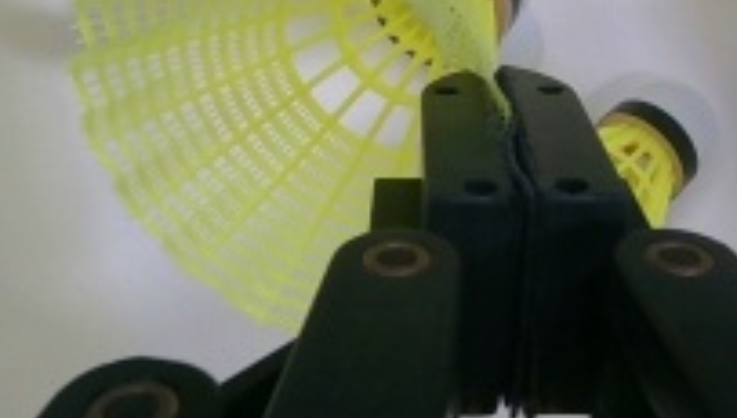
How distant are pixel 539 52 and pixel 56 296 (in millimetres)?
138

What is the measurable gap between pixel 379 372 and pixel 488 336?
2.8 cm

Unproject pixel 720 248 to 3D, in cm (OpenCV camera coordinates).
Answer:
(3.7, 0.4, 8.0)

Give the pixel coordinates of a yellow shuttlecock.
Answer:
[248,121]

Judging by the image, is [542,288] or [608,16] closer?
[542,288]

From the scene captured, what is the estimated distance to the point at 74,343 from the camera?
0.202 metres

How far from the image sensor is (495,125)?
10.8 centimetres

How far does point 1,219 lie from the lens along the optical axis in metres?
0.203

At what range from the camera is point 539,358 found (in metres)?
0.088

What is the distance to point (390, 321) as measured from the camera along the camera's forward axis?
0.072m

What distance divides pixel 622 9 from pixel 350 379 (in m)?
0.175

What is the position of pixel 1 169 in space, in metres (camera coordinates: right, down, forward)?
(-0.091, -0.010, 0.204)

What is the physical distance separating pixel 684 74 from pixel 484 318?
148 mm

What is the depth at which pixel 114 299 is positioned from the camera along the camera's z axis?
0.203 meters

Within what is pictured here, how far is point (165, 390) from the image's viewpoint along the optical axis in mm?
66

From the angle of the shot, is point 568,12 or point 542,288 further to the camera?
point 568,12

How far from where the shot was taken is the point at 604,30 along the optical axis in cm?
20.8
